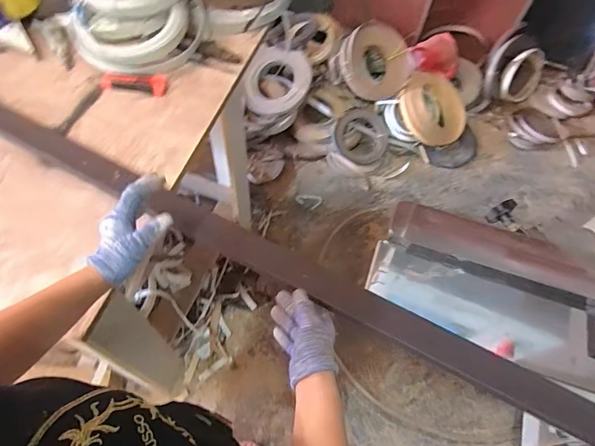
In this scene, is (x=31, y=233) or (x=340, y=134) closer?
(x=31, y=233)

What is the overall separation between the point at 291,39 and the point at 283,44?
4.2 centimetres

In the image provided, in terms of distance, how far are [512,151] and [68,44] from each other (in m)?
1.69

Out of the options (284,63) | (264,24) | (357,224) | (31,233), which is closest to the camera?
(31,233)

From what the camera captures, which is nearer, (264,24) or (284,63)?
(264,24)

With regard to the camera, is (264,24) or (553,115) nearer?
(264,24)

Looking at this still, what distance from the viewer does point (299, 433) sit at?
1.336 ft

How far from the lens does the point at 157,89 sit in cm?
72.9

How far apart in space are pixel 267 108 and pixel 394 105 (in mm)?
513

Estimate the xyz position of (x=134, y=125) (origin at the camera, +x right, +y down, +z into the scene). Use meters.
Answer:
(-0.281, -0.165, 0.691)

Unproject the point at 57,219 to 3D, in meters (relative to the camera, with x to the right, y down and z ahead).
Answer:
(-0.363, -0.004, 0.590)

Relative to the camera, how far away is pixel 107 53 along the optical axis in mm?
751

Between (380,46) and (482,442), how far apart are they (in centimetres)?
152.5

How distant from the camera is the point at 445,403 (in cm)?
117.1

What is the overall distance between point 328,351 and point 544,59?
2.02 meters

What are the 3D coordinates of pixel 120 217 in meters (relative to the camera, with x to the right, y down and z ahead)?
(-0.210, -0.004, 0.465)

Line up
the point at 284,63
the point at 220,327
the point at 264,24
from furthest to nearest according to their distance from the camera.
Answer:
the point at 284,63 > the point at 220,327 > the point at 264,24

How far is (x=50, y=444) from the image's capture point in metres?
0.23

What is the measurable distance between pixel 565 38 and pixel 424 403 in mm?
1683

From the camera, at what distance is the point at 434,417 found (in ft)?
3.79

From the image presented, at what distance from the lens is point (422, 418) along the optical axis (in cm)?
115.7

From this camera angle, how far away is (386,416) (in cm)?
116.3

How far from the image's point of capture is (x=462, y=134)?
172.0 centimetres
